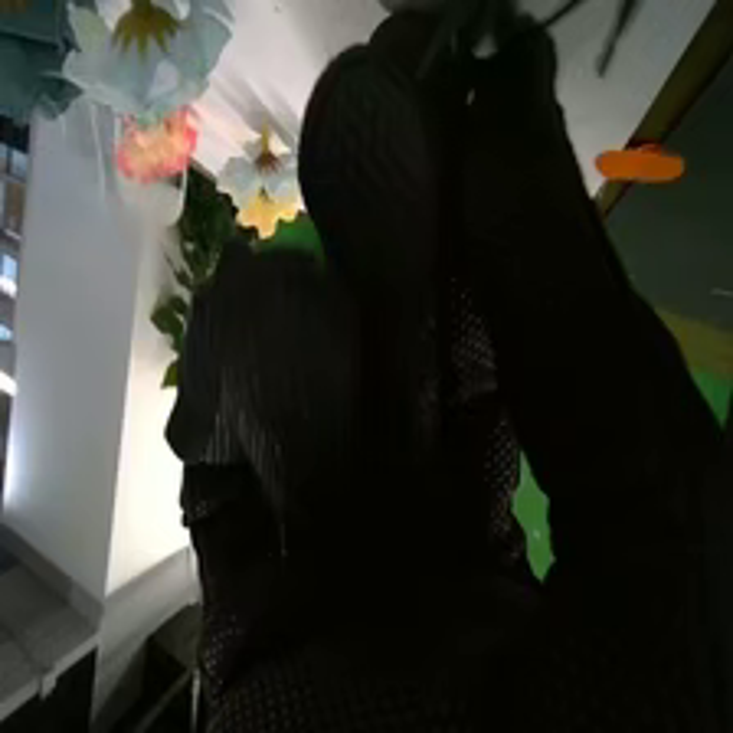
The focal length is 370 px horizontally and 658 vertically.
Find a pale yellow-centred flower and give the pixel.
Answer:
(266, 184)

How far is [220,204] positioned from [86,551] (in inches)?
66.83

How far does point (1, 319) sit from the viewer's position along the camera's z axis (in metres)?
3.442

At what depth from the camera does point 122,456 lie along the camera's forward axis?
258.5 centimetres

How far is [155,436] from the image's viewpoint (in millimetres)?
2834

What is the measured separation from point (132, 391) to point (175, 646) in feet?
4.428

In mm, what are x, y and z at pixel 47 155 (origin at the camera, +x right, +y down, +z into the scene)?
(-2304, -838, 2619)

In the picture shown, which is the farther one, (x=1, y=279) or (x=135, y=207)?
(x=1, y=279)

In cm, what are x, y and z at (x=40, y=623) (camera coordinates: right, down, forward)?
(-228.7, 101.6, 255.1)

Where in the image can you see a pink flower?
(155, 148)

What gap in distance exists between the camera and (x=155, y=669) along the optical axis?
305.8cm

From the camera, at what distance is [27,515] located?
2.709m

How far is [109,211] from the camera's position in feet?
8.328

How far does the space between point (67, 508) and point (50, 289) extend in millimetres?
896

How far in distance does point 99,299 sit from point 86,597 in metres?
1.209

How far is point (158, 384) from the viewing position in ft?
9.075

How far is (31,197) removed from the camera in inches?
104.22

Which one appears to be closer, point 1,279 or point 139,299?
point 139,299
